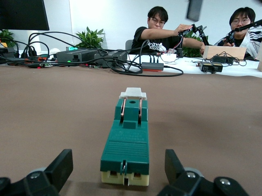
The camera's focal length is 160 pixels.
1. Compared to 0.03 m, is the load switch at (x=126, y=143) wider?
yes
